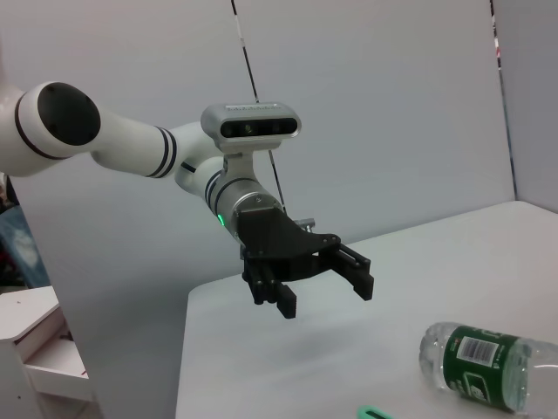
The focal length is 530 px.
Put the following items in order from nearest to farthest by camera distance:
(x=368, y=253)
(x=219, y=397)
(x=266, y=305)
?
(x=219, y=397), (x=266, y=305), (x=368, y=253)

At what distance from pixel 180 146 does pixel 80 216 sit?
1.061 feet

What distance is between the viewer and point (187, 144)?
63.1 centimetres

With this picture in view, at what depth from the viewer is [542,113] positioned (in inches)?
32.16

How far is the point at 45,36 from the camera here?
2.613 ft

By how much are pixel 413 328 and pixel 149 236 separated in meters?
0.472

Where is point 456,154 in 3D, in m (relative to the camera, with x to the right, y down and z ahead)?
(0.299, -0.097, 0.924)

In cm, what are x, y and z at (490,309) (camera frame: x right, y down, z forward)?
(23.8, 11.4, 61.6)

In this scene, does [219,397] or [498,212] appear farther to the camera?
[498,212]

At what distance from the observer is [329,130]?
0.886 m

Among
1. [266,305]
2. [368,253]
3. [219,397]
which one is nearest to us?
[219,397]

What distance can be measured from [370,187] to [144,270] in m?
0.411

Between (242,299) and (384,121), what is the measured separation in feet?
1.244

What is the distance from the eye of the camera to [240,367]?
0.619 meters

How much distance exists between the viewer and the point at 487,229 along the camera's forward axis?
84.9 cm

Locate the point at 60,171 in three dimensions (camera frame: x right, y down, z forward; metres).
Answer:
(-0.353, -0.062, 0.839)

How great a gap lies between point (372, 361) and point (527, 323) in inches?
6.74

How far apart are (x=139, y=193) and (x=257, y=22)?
1.090 feet

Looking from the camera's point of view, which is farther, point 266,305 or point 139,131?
point 266,305

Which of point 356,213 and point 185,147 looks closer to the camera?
point 185,147

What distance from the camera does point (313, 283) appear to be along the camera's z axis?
79.9cm

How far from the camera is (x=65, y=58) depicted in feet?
2.651

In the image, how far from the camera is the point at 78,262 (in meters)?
0.877
